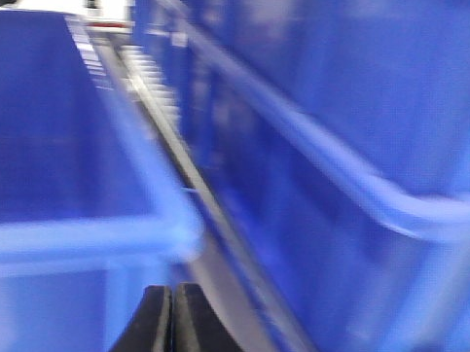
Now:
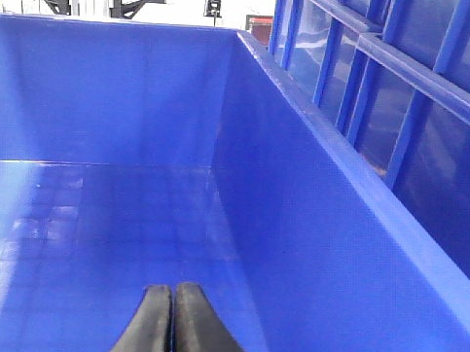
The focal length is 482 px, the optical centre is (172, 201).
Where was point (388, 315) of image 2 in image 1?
[130, 201]
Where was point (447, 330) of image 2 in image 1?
[143, 194]
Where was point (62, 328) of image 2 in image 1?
out of view
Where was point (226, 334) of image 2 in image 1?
on the gripper
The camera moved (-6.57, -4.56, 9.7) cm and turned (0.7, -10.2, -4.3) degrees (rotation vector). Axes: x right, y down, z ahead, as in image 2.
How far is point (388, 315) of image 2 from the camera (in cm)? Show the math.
In image 1: (130, 201)
Lens distortion: small
Corrected for the turn = (130, 201) rotated by (-0.7, 10.2, 4.3) degrees = (216, 207)
Disparity in x = 216 - 388 = -172 px
Pixels from centre = 216 - 172 = 44 px
Depth = (focal length · move right - pixels from centre · move ahead) / disparity = (482 · (-6.57) - 44 · 9.7) / (-172) = (-3166.74 - 426.8) / (-172) = -3593.54 / (-172) = 20.9 cm
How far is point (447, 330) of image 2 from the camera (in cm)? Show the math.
In image 1: (143, 194)
Lens distortion: small
Corrected for the turn = (143, 194) rotated by (-0.7, 10.2, 4.3) degrees = (229, 201)
Disparity in x = 229 - 447 = -218 px
Pixels from centre = 229 - 172 = 57 px
Depth = (focal length · move right - pixels from centre · move ahead) / disparity = (482 · (-6.57) - 57 · 9.7) / (-218) = (-3166.74 - 552.9) / (-218) = -3719.64 / (-218) = 17.1 cm
